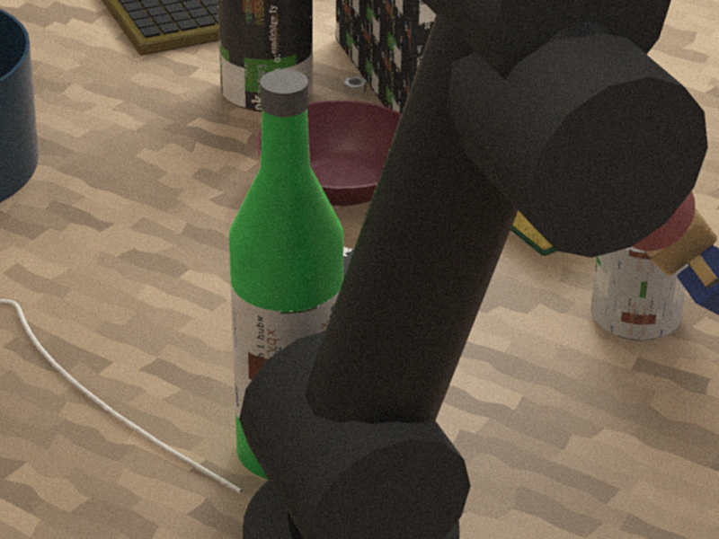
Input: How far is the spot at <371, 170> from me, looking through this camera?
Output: 5.2 feet
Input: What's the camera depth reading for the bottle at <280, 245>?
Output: 3.8 feet
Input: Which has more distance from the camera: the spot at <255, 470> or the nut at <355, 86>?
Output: the nut at <355, 86>
